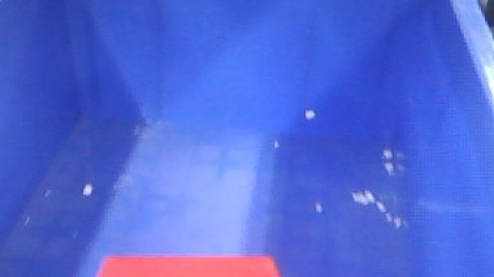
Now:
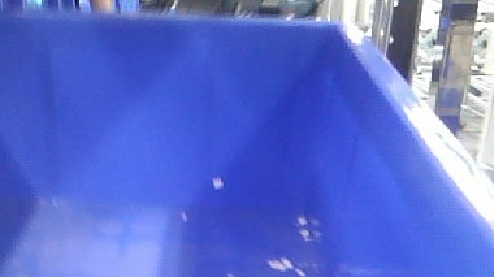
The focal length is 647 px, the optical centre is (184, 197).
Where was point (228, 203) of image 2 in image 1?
[317, 132]
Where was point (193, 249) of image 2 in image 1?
[284, 177]
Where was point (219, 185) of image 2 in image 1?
[311, 116]
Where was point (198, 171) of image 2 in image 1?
[293, 102]
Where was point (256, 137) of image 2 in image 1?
[352, 73]
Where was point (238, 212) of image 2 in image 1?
[328, 142]
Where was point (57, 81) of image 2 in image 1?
[168, 14]
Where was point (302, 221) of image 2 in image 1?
[387, 154]
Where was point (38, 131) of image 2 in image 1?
[148, 59]
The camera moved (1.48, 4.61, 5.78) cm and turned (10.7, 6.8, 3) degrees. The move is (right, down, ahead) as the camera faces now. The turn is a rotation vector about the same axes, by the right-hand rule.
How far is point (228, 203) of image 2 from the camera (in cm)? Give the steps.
Same point in image 1: (317, 132)
Lens distortion: small
Without the rotation = (317, 132) rotated by (-10.7, -6.8, -3) degrees = (238, 249)
Disparity in y = 249 − 203 = 46 px
Pixels from centre = 249 − 197 = 52 px
Depth = (focal length × move down − pixels from centre × move ahead) / disparity = (647 × 4.61 − 52 × 5.78) / 46 = (2982.67 − 300.56) / 46 = 2682.11 / 46 = 58.3 cm
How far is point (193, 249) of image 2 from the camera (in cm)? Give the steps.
Same point in image 1: (284, 177)
Lens distortion: small
Without the rotation = (284, 177) rotated by (-10.7, -6.8, -3) degrees = (209, 295)
Disparity in y = 295 − 249 = 46 px
Pixels from centre = 295 − 197 = 98 px
Depth = (focal length × move down − pixels from centre × move ahead) / disparity = (647 × 4.61 − 98 × 5.78) / 46 = (2982.67 − 566.44) / 46 = 2416.23 / 46 = 52.5 cm
